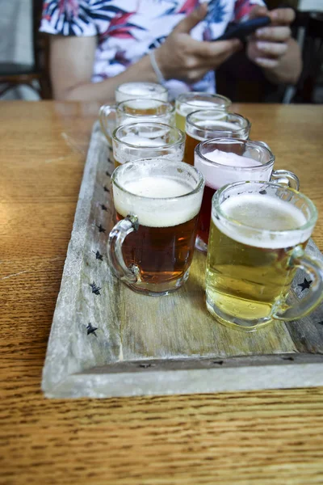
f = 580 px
Input: in the picture how much farther away the bracelet at (157,68) is than the spot at pixel (28,368)
(in millimetres) Number only.
Output: 410
Input: distance camera the spot at pixel (22,266)
(in millimetres) Number only.
Output: 466
Input: How far apart, point to point, are the spot at pixel (231,44) and the bracelet at (157,68)? (in millimetres) Number only.
Output: 109
Input: i need the depth for the spot at pixel (69,168)
(in millimetres) Number only.
Output: 596
Input: What is the depth value of the spot at pixel (231,44)? (in millimetres) Number only.
Output: 763
